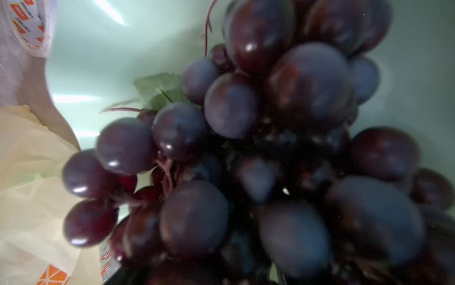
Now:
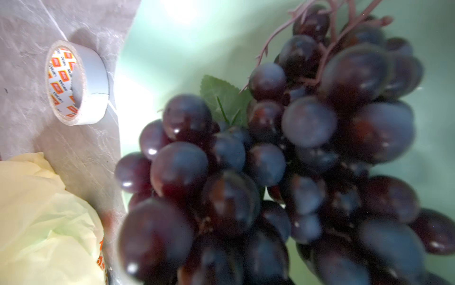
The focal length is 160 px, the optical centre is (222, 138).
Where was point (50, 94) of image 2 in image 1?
[12, 21]
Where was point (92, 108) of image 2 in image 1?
hidden
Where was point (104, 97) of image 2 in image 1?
hidden
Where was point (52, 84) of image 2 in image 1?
[13, 6]
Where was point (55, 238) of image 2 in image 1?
[41, 179]
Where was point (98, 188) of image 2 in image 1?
hidden
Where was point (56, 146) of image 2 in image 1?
[39, 94]
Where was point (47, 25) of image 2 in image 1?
out of view
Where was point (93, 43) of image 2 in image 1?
out of view
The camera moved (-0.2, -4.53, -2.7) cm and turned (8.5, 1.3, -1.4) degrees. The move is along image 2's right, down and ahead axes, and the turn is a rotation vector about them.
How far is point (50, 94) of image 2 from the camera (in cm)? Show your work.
Same point in image 1: (12, 21)
Lens distortion: small, but non-square pixels can throw off triangulation
Estimated depth ≈ 21.1 cm
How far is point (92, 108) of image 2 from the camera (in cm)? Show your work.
Same point in image 1: hidden, so can't triangulate
Estimated depth ≈ 19.1 cm
